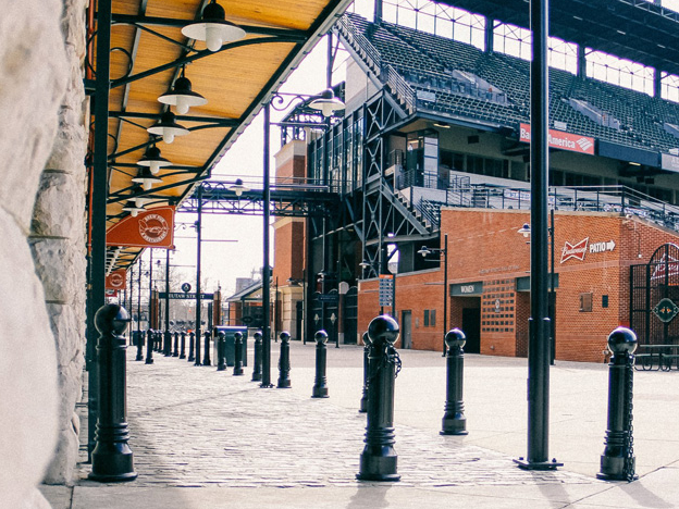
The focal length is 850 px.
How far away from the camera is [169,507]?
5011mm

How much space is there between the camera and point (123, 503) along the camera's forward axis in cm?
507

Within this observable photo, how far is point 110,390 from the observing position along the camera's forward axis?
19.2ft

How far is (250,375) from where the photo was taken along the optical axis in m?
19.0

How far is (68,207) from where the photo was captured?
197 inches

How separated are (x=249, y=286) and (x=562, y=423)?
218 ft

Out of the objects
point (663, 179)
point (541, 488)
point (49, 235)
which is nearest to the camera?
point (49, 235)

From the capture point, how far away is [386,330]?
668cm

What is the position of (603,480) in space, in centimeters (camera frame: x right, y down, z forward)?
(199, 170, 655)

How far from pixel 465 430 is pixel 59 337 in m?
5.37

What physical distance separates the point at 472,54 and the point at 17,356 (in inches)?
2203

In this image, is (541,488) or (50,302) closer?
(50,302)

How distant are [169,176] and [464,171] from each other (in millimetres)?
29789

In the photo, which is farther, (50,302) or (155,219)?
(155,219)

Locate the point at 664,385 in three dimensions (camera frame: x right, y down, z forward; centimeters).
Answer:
(666, 269, 1790)

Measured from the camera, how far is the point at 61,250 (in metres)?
4.97

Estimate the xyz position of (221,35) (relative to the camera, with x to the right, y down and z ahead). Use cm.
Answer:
(-105, -194, 746)

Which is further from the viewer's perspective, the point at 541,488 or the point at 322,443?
the point at 322,443

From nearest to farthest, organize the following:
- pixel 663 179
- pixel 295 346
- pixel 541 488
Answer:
pixel 541 488 → pixel 295 346 → pixel 663 179

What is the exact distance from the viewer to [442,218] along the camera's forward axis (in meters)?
41.1

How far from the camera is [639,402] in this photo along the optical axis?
13.5 metres

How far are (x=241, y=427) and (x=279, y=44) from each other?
4343 millimetres

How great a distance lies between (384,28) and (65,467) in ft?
163
